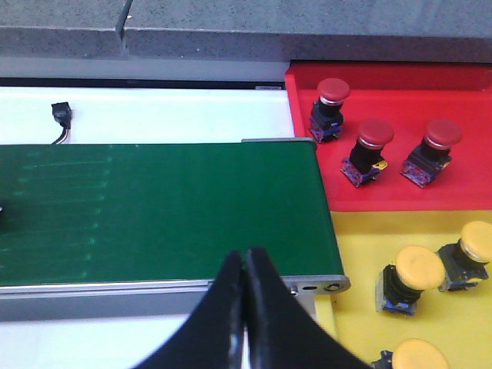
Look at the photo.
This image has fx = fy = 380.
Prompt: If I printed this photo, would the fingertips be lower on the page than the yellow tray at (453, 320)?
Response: No.

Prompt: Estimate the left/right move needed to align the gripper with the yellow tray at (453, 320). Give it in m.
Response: Probably 0.19 m right.

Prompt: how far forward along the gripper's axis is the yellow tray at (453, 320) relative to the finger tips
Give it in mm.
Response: Roughly 183 mm.

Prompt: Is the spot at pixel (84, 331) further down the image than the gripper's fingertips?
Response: Yes.

